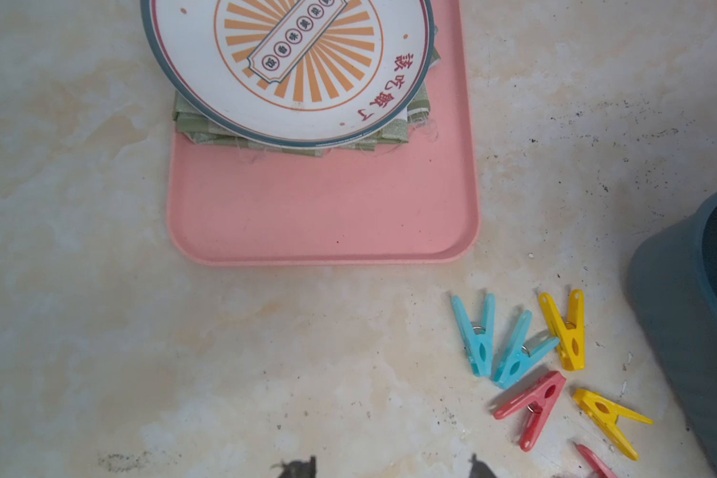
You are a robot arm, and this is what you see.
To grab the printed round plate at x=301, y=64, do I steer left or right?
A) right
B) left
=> B)
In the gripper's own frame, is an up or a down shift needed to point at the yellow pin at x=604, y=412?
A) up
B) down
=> B)
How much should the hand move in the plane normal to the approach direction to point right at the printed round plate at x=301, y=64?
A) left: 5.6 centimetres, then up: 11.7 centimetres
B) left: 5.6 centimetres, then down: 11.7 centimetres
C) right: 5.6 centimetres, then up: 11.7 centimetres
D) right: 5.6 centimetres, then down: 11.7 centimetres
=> A)
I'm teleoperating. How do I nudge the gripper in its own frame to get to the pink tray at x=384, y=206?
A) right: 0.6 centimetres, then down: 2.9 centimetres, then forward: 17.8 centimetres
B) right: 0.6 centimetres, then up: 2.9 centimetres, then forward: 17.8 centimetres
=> B)
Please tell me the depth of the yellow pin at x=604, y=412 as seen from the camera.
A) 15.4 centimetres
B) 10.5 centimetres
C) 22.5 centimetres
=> C)
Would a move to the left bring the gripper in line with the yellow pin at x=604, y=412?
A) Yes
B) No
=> B)
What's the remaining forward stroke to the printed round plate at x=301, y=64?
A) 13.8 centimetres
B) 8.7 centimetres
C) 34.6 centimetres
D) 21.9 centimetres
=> D)
